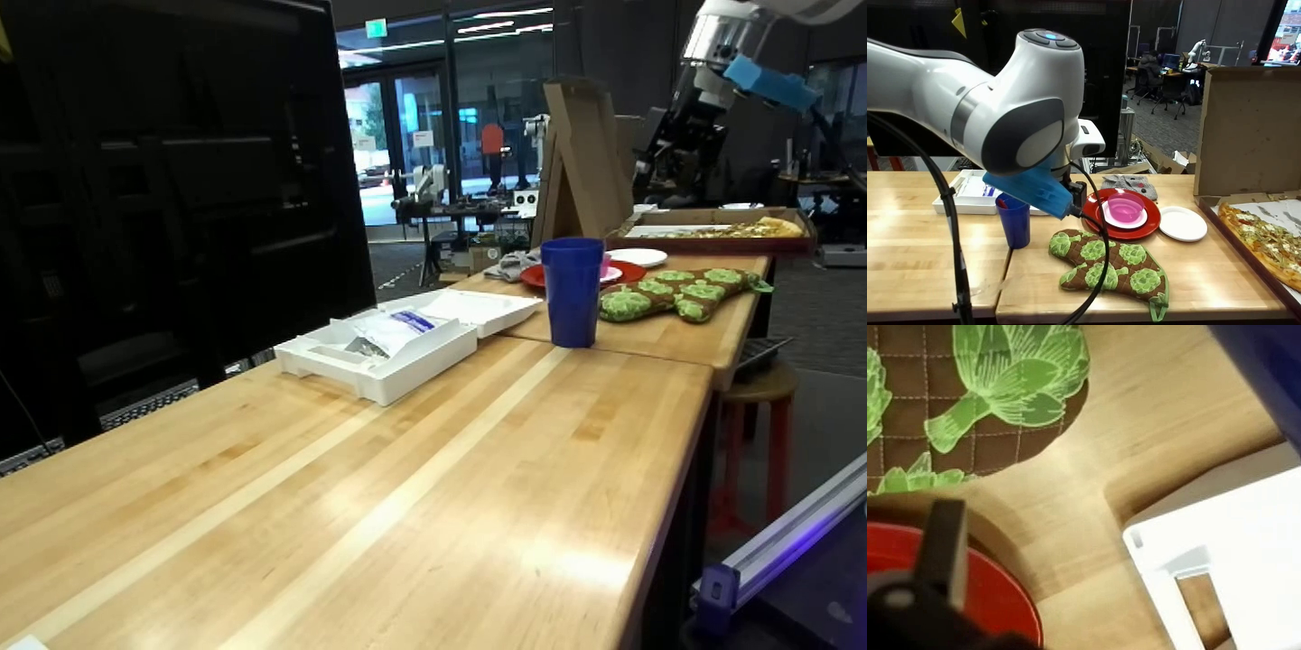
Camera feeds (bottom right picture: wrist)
- camera-to-point x=1294, y=491 distance: 0.453 metres
- point x=983, y=606 camera distance: 0.430 metres
- depth at point x=1078, y=622: 0.492 metres
- distance point x=1073, y=371 to point x=994, y=598: 0.161 metres
- point x=1108, y=601 range from camera: 0.488 metres
- distance between point x=1294, y=491 and point x=1108, y=601: 0.141 metres
